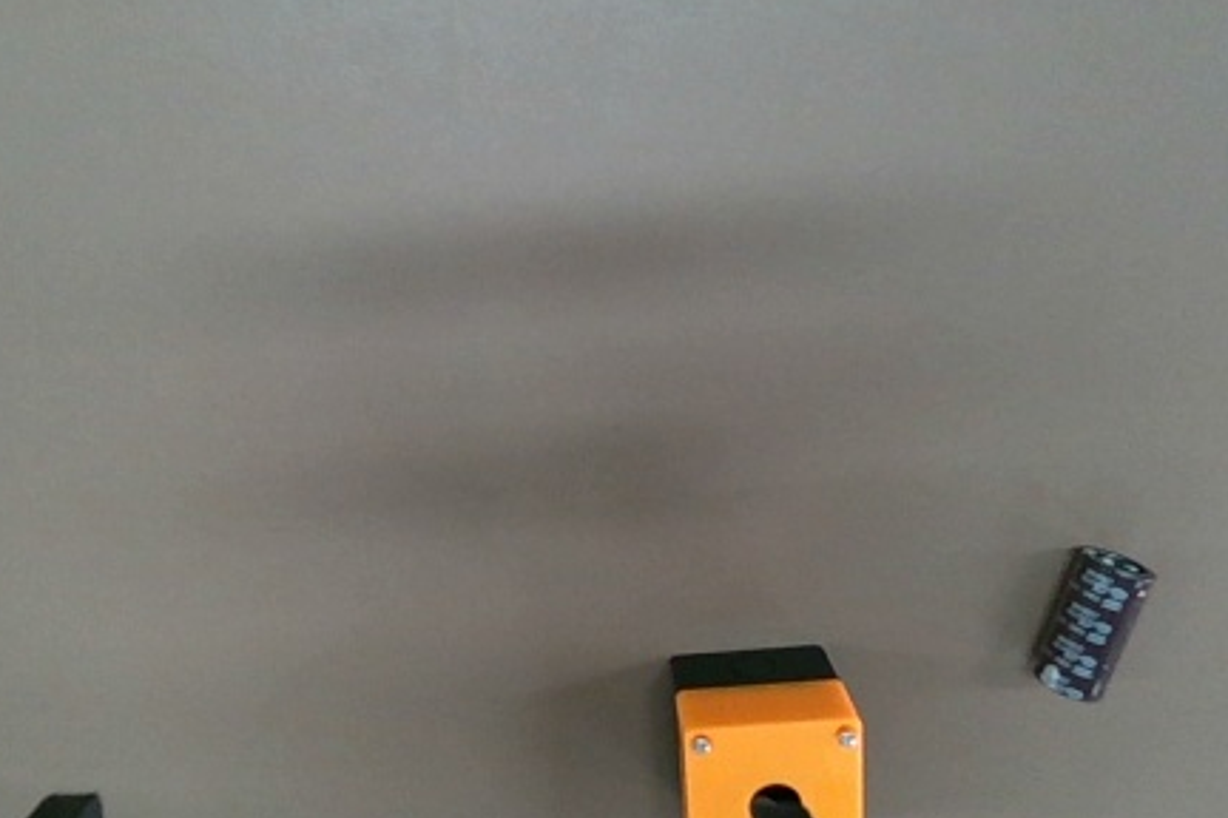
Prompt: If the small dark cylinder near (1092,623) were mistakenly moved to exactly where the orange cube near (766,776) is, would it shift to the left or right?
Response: left

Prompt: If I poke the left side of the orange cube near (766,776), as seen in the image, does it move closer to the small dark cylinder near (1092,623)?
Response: yes

